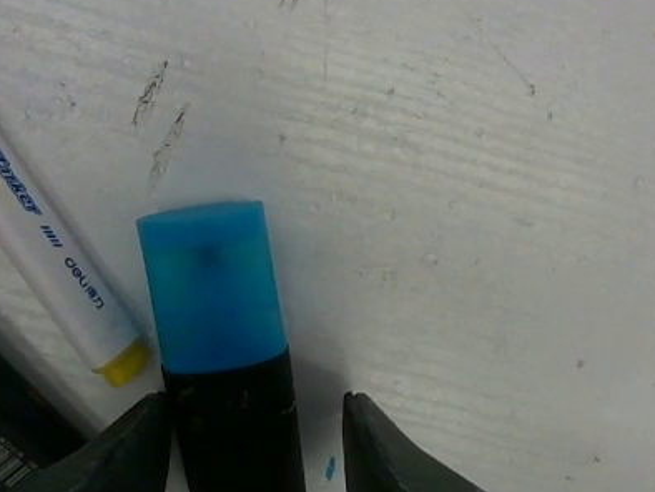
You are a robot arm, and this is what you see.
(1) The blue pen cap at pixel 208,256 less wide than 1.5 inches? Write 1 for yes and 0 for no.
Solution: 1
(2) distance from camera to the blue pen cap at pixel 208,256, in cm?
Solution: 12.8 centimeters
